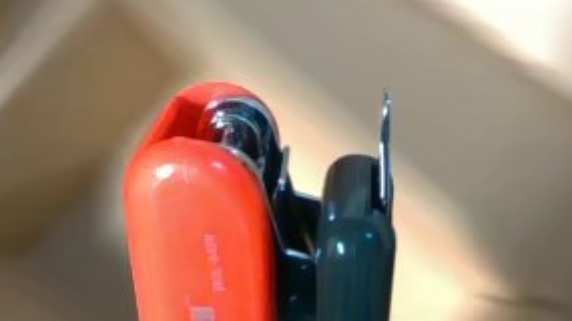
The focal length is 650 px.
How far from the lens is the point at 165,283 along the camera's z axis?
0.065 m

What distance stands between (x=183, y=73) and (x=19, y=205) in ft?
0.322

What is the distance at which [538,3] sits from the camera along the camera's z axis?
314 mm

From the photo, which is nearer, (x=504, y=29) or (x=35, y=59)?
(x=35, y=59)

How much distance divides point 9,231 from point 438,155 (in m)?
0.207

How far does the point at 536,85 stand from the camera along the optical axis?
30.6 centimetres

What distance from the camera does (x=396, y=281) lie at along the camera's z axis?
0.297 meters

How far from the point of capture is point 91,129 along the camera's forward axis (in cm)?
29.7

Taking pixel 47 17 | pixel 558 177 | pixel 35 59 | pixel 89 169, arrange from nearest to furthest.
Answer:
1. pixel 35 59
2. pixel 558 177
3. pixel 89 169
4. pixel 47 17

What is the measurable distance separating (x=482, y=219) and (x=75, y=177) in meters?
0.194

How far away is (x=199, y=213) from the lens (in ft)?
0.204

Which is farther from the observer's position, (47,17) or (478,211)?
(47,17)

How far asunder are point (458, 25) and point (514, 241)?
107 mm

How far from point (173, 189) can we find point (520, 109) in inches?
10.75

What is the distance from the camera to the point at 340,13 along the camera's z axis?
1.075 ft

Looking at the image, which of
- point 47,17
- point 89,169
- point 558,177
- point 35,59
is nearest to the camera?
point 35,59

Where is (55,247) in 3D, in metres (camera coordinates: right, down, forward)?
(-0.117, 0.044, 0.328)

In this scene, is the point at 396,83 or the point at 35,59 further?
the point at 396,83

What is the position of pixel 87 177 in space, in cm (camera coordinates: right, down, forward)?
(-9.9, 0.9, 32.4)

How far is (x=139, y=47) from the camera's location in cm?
28.0

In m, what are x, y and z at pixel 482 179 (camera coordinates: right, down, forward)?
(0.090, 0.009, 0.301)

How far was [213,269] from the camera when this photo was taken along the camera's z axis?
65mm
